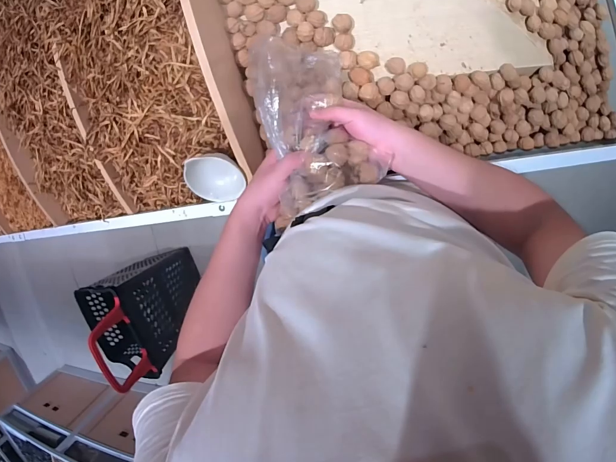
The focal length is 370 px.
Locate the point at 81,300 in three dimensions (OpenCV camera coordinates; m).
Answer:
(-0.956, 0.315, 1.316)

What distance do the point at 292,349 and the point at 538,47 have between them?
608 mm

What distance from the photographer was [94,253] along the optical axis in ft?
6.272

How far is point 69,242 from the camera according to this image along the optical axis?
6.359 ft

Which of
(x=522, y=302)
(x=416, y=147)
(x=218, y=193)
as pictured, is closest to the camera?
(x=522, y=302)

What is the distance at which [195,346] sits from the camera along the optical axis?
0.435 m

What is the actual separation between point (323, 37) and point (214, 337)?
1.533 feet

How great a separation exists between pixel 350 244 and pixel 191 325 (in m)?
0.249

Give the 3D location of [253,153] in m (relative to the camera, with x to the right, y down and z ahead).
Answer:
(-0.090, -0.127, 0.588)

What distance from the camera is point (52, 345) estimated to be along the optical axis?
2166 mm

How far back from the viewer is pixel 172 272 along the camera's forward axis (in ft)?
4.954

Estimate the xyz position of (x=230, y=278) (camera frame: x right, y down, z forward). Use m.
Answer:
(-0.102, 0.064, 0.472)

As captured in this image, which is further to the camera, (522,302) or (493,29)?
(493,29)

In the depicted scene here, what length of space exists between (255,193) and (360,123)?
6.85 inches

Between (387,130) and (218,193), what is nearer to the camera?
(387,130)

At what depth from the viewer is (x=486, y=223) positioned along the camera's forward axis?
402 millimetres

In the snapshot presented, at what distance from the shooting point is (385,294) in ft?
0.924

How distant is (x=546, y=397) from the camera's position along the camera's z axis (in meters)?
0.156

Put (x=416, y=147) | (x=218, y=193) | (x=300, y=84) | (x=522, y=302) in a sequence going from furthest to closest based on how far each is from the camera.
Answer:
1. (x=218, y=193)
2. (x=300, y=84)
3. (x=416, y=147)
4. (x=522, y=302)

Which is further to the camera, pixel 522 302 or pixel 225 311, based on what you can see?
pixel 225 311

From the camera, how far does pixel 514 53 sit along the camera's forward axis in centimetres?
49.2

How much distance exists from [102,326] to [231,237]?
0.784 metres

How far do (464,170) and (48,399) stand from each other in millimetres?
2725
